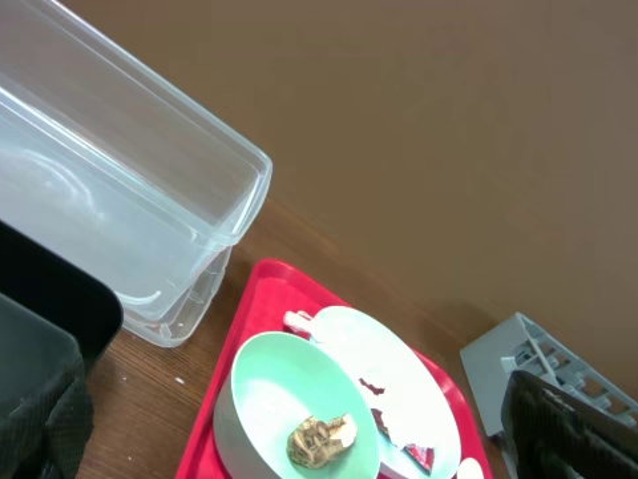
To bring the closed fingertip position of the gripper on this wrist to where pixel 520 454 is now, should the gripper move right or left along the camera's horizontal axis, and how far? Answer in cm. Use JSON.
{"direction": "right", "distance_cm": 4.7}

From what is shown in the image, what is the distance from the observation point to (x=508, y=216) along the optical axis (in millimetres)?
615

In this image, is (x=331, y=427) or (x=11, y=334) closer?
(x=11, y=334)

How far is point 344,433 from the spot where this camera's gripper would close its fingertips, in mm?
227

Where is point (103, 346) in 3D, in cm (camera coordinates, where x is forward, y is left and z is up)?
(25.3, 13.1, -6.5)

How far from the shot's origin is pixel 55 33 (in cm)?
36.5

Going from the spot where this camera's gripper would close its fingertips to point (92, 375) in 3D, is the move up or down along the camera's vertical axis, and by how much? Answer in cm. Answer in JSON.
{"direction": "down", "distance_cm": 4.8}

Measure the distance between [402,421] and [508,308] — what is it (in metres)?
0.347

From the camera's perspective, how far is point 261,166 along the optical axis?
402 millimetres

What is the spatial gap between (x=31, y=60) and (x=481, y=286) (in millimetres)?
628

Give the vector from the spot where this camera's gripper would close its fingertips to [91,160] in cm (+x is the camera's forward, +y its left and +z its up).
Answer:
(13.7, 12.0, 7.8)

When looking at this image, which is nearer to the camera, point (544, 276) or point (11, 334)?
point (11, 334)

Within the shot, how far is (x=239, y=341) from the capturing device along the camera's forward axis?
1.157 feet

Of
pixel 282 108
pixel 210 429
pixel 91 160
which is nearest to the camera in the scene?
pixel 91 160

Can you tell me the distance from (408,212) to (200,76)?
0.337m

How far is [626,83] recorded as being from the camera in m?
0.536

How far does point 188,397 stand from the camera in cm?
28.4

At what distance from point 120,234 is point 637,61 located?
60.1 centimetres

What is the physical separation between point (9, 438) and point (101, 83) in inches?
15.39

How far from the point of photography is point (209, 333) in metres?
0.341

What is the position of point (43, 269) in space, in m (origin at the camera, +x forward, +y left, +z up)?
(0.242, 0.161, -0.017)

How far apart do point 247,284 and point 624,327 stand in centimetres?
60.7

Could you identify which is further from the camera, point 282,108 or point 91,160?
point 282,108

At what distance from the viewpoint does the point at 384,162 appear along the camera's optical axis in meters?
0.591

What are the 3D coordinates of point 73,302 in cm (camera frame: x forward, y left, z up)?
(25.0, 14.7, -3.8)

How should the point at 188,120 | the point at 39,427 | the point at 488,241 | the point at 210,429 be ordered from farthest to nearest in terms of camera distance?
the point at 488,241 > the point at 188,120 > the point at 210,429 > the point at 39,427

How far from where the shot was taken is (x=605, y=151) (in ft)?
1.875
